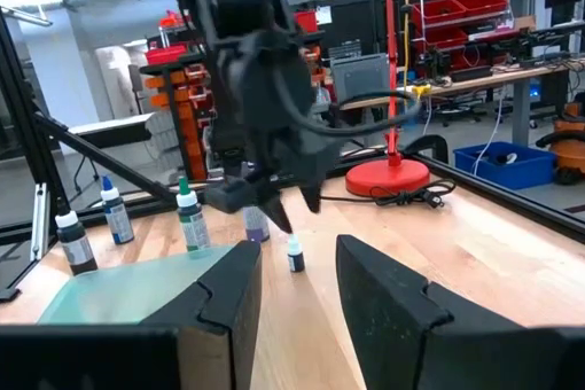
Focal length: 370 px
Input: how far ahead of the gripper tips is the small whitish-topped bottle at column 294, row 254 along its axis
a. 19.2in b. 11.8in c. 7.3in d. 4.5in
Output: b
